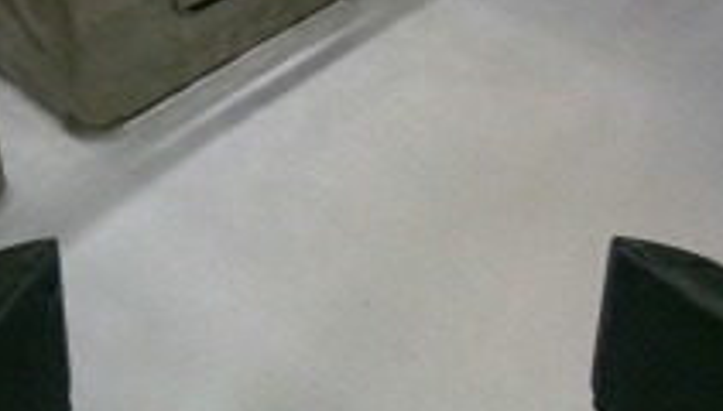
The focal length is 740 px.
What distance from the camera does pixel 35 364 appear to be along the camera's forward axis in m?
0.08

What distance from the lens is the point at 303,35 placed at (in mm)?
285

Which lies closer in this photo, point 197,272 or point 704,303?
point 704,303

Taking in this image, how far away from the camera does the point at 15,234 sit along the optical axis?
19.0 cm

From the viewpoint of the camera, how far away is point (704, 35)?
13.80 inches

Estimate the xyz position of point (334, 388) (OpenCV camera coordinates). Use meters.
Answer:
(-0.007, 0.045, 0.180)

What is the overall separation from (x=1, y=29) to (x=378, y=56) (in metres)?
0.14

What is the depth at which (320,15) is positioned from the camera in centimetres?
29.8

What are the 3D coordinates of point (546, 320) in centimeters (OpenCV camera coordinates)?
(5.0, 3.2, 21.1)

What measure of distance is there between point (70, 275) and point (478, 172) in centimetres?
13.3

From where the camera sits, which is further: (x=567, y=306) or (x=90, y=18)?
(x=567, y=306)

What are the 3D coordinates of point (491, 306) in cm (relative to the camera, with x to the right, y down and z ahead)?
(3.5, 2.8, 21.0)

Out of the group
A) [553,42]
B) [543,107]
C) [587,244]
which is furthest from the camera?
[553,42]

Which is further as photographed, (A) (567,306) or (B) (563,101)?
(B) (563,101)

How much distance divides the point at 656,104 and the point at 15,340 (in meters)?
0.28

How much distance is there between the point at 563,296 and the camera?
0.22 meters

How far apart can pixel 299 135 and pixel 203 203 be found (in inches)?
1.80

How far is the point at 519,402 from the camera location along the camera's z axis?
190 millimetres

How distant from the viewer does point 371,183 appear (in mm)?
236

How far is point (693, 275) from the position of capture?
0.09 m

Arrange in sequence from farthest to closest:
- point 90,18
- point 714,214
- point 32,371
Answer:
point 714,214 → point 90,18 → point 32,371

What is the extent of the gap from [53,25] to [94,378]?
0.321 ft
